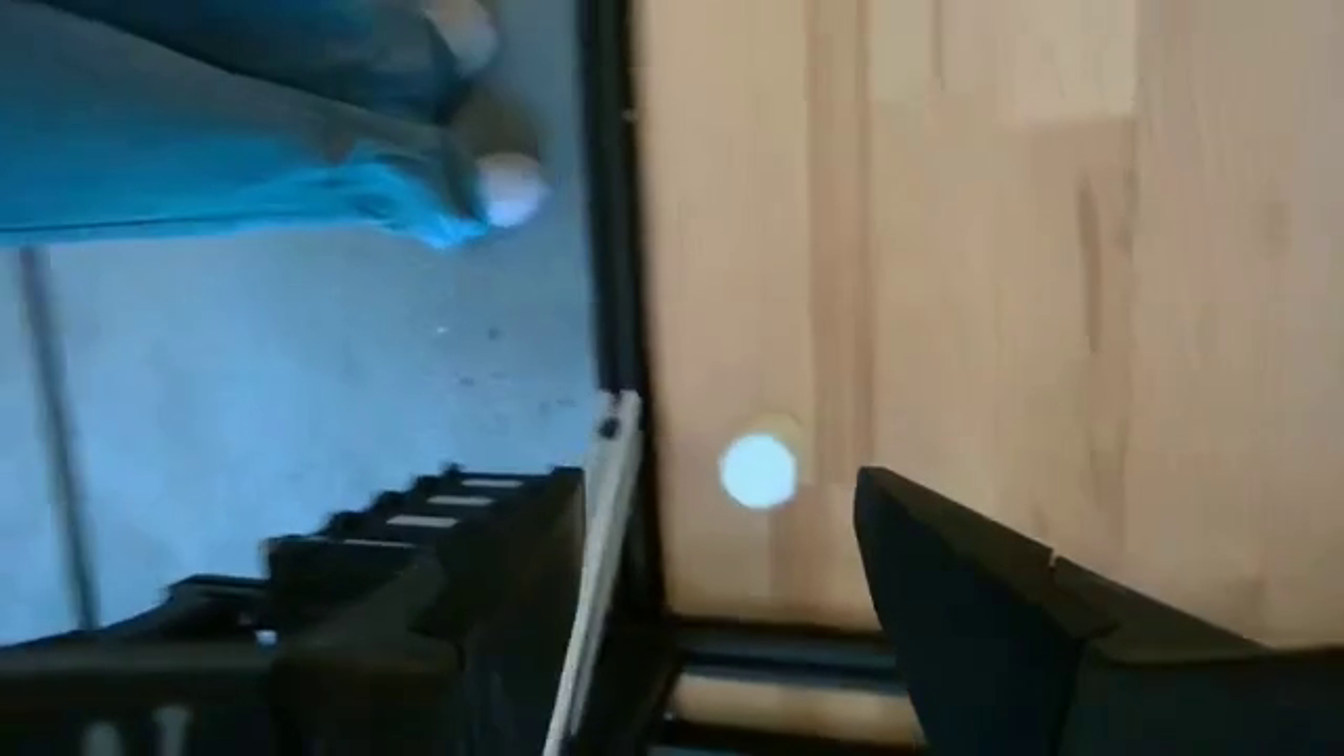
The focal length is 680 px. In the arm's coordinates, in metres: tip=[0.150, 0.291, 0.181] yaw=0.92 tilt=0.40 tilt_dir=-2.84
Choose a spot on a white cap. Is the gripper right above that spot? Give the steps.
White cap: pixel (759, 469)
Going straight down, the gripper lands at: (842, 354)
Error right in the picture ≈ -0.023 m
Error up in the picture ≈ -0.035 m
Picture right, in the arm's axes = (cos(yaw), sin(yaw)) = (cos(0.92), sin(0.92)) = (0.606, 0.796)
Picture up, in the arm's axes = (-sin(yaw), cos(yaw)) = (-0.796, 0.606)
Move = error right × picture right + error up × picture up = -0.023 × (0.606, 0.796) + (-0.035) × (-0.796, 0.606) = (0.014, -0.040) m
New position = tip + move = (0.150, 0.291) + (0.014, -0.040) = (0.164, 0.251) m
Length of the move = √(0.014² + (-0.040)²) = 0.042 m
Lined up (within 0.02 m)? 0.042 ≥ 0.02, so no
